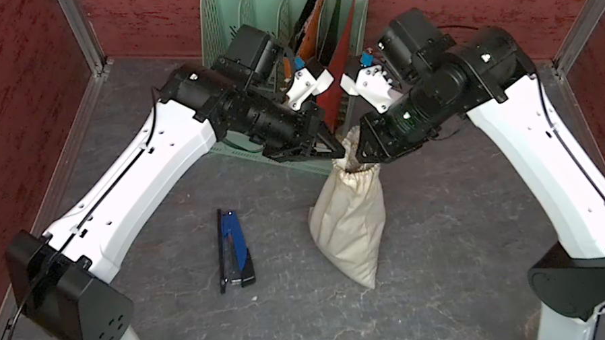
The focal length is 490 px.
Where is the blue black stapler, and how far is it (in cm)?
(236, 266), 87.2 cm
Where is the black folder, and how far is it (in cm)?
(300, 30), 85.1 cm
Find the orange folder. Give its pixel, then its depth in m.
(311, 28), 0.862 m
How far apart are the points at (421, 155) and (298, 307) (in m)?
0.41
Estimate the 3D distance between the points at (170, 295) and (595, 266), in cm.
68.4
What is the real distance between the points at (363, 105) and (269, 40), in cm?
57.6
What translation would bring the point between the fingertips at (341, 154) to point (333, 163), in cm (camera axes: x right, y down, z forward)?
-1.3, 1.1, -1.8
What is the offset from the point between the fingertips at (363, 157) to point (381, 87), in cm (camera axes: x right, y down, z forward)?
1.7, -9.9, -6.3
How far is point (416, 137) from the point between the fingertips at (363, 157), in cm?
12.0
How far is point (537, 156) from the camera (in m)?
0.47
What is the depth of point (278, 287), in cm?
87.6
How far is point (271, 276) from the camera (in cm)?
89.2
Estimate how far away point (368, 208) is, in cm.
76.1
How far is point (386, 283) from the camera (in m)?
0.88
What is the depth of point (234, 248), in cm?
88.7
